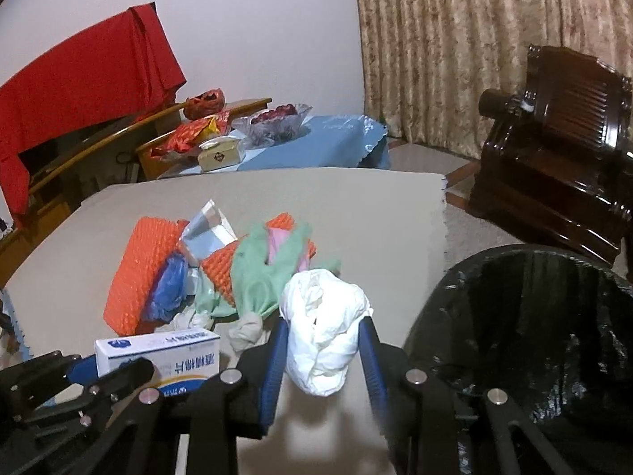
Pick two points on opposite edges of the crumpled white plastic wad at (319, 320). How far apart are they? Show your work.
Real size ~ 5.7 cm
Edges: (294, 383), (338, 276)
Size in the image = sqrt((338 - 294)**2 + (383 - 276)**2) = 116 px
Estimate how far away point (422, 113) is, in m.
1.952
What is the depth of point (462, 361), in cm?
20.2
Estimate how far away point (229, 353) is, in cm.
25.2
